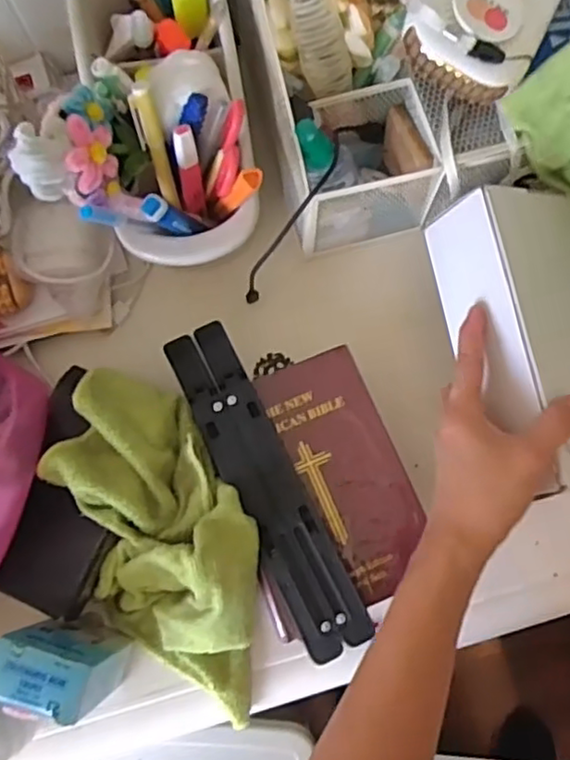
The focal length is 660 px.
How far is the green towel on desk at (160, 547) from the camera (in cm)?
42.9
